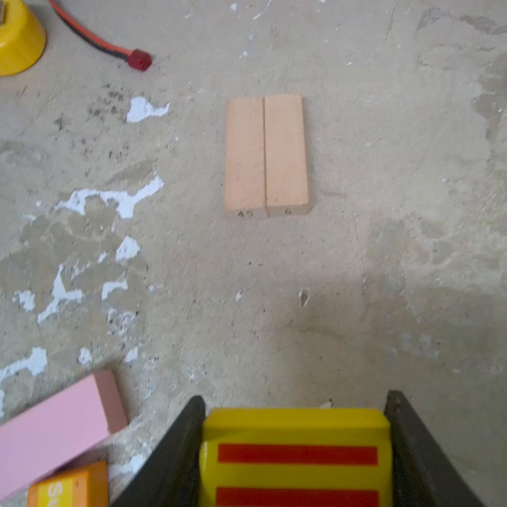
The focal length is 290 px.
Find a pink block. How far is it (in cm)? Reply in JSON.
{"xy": [83, 414], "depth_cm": 13.8}
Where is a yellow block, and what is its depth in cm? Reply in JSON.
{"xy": [288, 448], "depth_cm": 7.3}
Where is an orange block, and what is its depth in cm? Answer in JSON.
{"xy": [77, 488], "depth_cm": 13.0}
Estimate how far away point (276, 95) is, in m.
0.185
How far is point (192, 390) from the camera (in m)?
0.152
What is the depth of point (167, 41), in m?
0.222
